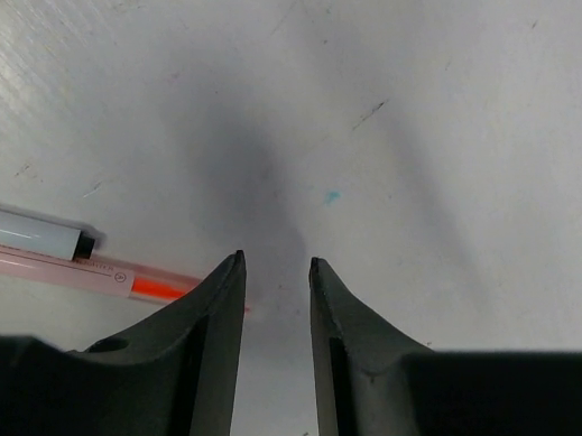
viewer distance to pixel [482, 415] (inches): 1.2
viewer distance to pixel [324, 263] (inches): 5.3
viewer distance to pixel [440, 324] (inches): 8.4
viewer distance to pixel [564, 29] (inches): 6.4
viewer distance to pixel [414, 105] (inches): 6.2
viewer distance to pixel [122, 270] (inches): 6.0
